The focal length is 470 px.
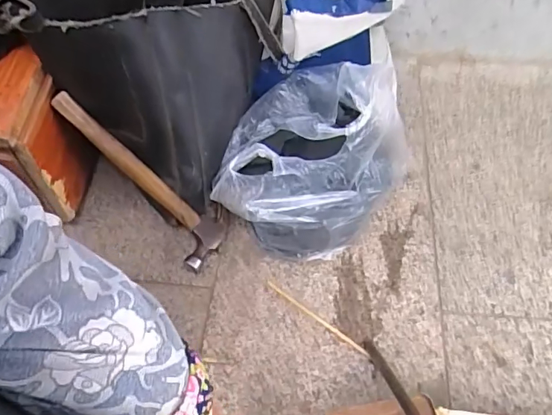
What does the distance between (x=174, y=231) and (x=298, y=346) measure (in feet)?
0.817

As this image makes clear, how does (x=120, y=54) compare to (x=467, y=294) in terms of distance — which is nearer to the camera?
(x=120, y=54)

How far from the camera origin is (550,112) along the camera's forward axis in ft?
2.566

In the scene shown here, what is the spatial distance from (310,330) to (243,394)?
11.1 centimetres

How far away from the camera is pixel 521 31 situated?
821 millimetres

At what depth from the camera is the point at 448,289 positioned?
0.613 meters

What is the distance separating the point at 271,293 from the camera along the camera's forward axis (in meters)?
0.623

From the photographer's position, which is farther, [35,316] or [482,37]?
[482,37]

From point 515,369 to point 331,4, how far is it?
51.7 centimetres

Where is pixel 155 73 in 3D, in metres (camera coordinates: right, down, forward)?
(-0.144, -0.160, 0.565)

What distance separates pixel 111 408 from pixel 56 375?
34 millimetres

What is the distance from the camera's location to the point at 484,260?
24.83 inches

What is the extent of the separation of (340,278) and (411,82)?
17.12 inches

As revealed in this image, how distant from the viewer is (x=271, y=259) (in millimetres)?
655

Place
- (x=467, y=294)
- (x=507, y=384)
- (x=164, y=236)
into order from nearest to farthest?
(x=507, y=384)
(x=467, y=294)
(x=164, y=236)

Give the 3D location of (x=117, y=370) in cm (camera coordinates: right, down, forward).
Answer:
(-8.5, 8.7, 25.4)

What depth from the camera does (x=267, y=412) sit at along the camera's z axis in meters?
0.532

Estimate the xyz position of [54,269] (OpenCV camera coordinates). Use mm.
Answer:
(-111, 31, 240)

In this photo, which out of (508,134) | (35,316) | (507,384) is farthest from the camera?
(508,134)

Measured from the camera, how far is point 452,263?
0.632m

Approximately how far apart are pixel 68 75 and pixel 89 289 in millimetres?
419

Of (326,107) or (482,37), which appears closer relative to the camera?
(326,107)

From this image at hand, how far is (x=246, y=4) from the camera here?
2.107 feet
